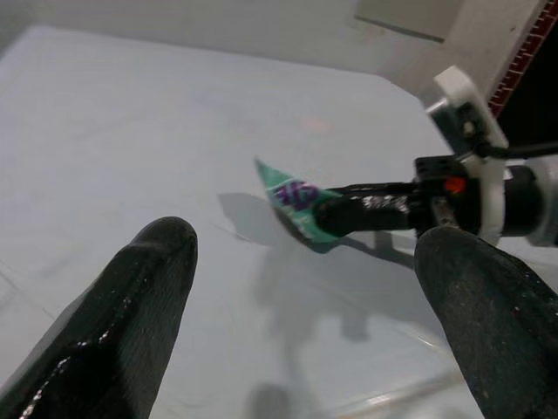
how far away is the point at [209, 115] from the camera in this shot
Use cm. Approx. 43.0 centimeters
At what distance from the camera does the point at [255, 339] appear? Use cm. Approx. 17.9 centimeters
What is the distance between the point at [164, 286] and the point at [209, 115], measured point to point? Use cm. Approx. 38.4 centimeters
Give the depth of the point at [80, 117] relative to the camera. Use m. Approx. 0.347 meters
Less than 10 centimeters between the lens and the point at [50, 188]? No
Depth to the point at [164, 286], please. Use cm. Approx. 7.5 centimeters
